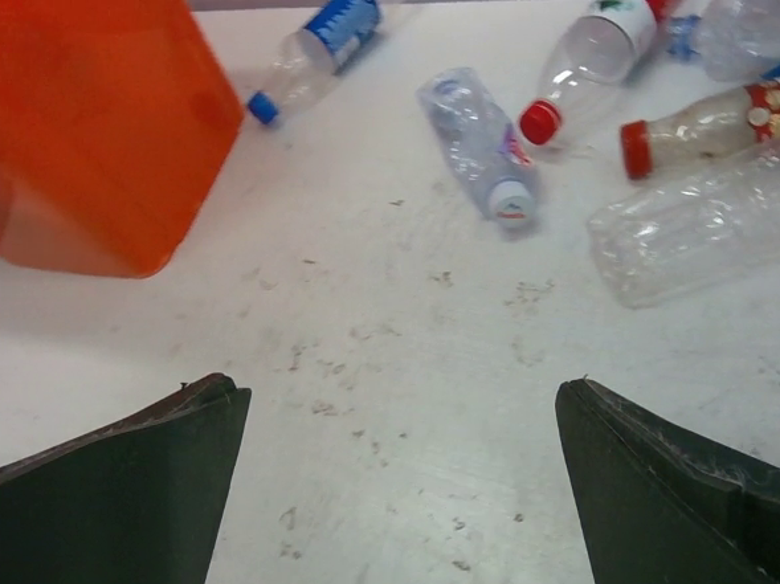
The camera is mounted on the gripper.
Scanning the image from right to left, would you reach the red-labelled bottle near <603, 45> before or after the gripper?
before
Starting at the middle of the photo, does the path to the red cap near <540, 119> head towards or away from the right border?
towards
